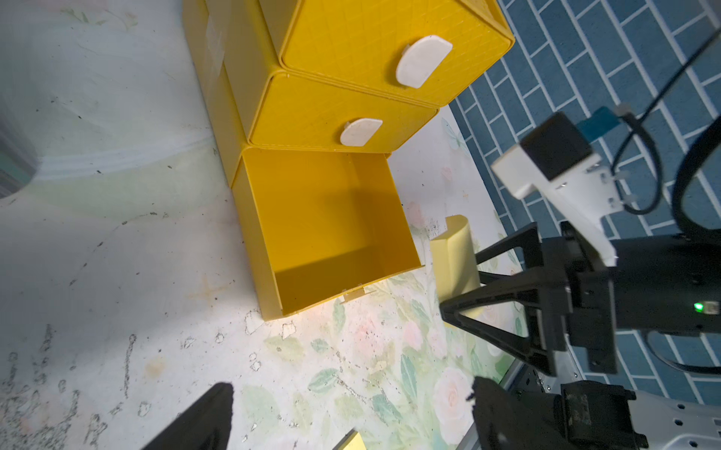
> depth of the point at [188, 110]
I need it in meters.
~0.269 m
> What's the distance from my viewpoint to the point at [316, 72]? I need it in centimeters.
~16.6 cm
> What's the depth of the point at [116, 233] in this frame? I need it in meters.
~0.205 m
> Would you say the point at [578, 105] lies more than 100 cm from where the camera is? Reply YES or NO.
NO
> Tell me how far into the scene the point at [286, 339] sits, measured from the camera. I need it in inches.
~10.0 in
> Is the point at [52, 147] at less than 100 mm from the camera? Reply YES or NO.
NO
